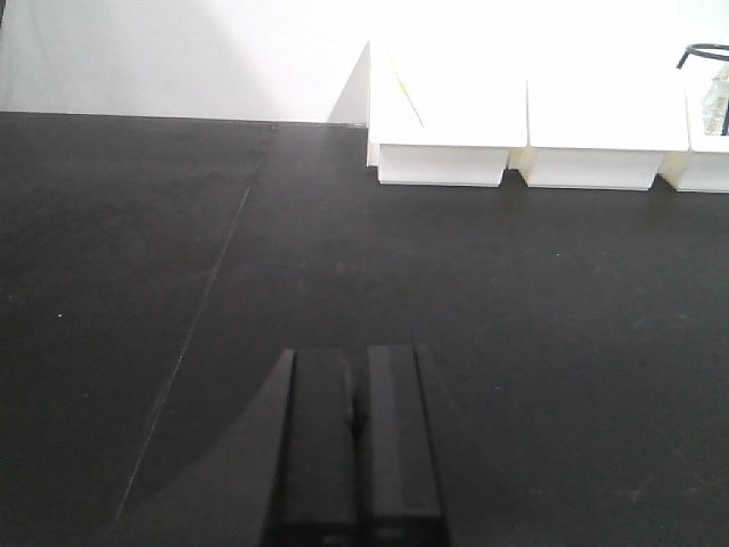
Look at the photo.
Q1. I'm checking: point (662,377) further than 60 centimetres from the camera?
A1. No

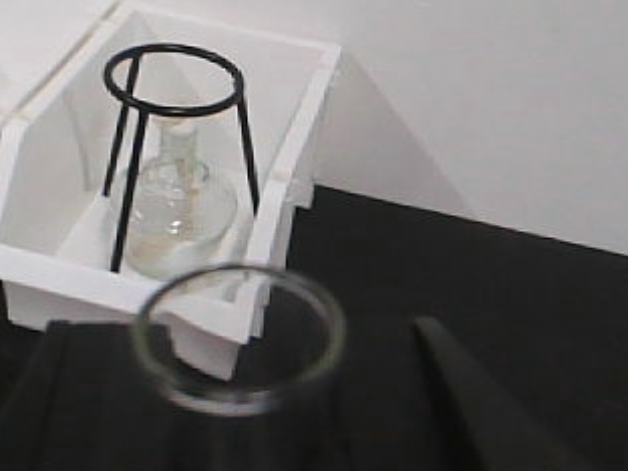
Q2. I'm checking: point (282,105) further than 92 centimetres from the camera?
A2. No

